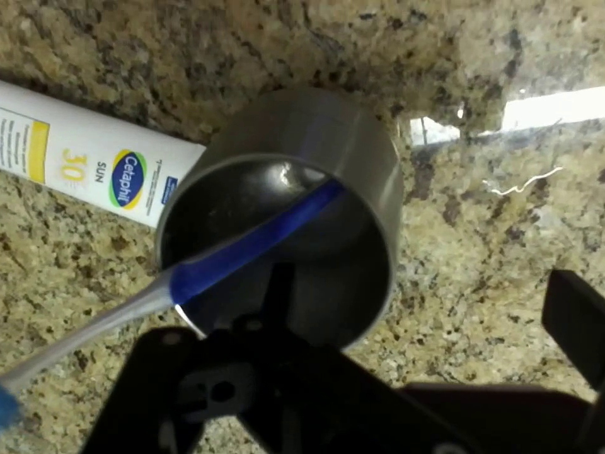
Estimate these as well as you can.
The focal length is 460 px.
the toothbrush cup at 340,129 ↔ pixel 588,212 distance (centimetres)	15.5
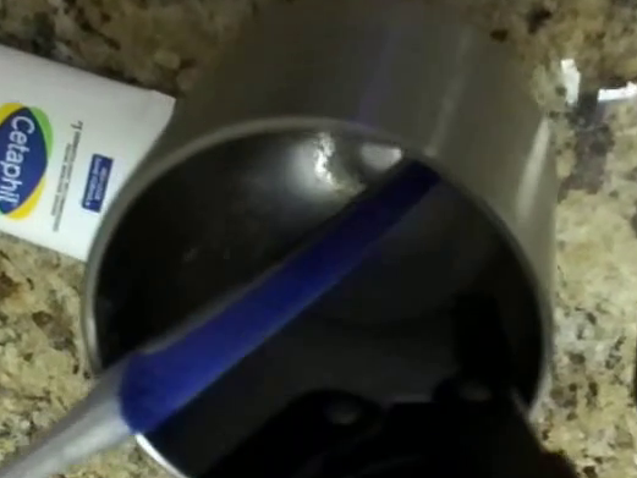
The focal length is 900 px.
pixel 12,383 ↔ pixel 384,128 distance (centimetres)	21.7
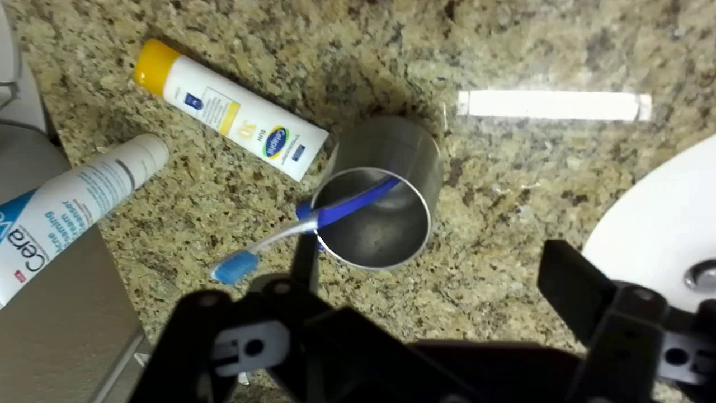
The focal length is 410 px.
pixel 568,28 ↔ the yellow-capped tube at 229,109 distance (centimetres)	26.1
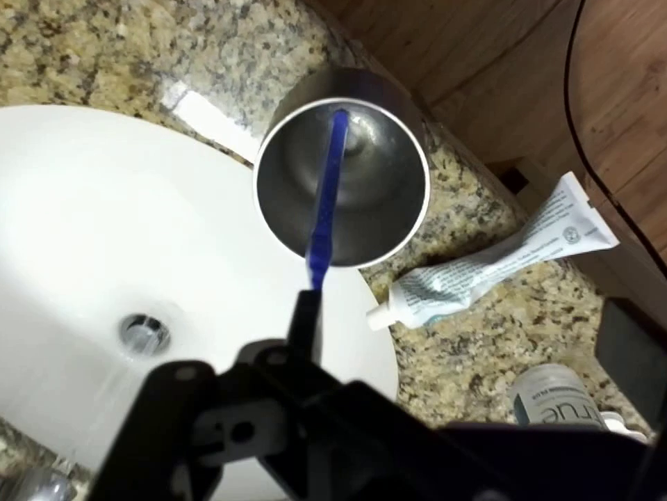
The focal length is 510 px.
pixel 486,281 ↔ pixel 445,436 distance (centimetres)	25.1
